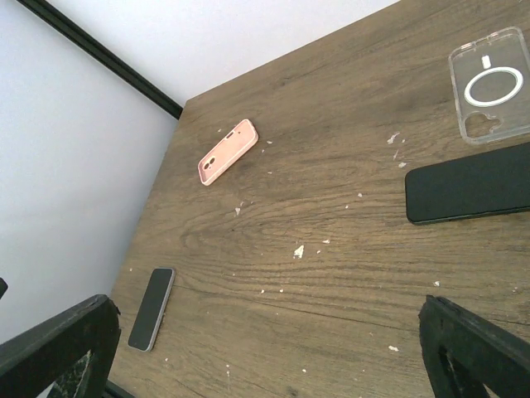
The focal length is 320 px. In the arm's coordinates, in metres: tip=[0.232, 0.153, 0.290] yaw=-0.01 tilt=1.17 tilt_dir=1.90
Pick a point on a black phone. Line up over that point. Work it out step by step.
Black phone: at (484, 184)
Where the gripper would land: (470, 388)
Error right in the image: about 0.072 m
Error up in the image: about 0.177 m
Image right, in the arm's axes = (cos(yaw), sin(yaw)) = (cos(-0.01), sin(-0.01)) = (1.000, -0.010)
Image up, in the arm's axes = (-sin(yaw), cos(yaw)) = (0.010, 1.000)
Move = error right * image right + error up * image up = 0.072 * (1.000, -0.010) + 0.177 * (0.010, 1.000) = (0.074, 0.176) m
Target = tip + move = (0.232, 0.153) + (0.074, 0.176) = (0.306, 0.329) m
Length of the move = sqrt(0.074^2 + 0.176^2) = 0.191 m
Lined up to begin with (within 0.02 m)? 0.191 >= 0.02, so no
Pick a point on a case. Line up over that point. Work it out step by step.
Case: at (490, 70)
Where the gripper would land: (470, 388)
Error right in the image: about 0.128 m
Error up in the image: about 0.322 m
Image right, in the arm's axes = (cos(yaw), sin(yaw)) = (cos(-0.01), sin(-0.01)) = (1.000, -0.010)
Image up, in the arm's axes = (-sin(yaw), cos(yaw)) = (0.010, 1.000)
Move = error right * image right + error up * image up = 0.128 * (1.000, -0.010) + 0.322 * (0.010, 1.000) = (0.131, 0.321) m
Target = tip + move = (0.232, 0.153) + (0.131, 0.321) = (0.363, 0.474) m
Length of the move = sqrt(0.131^2 + 0.321^2) = 0.347 m
Lined up to begin with (within 0.02 m)? 0.347 >= 0.02, so no
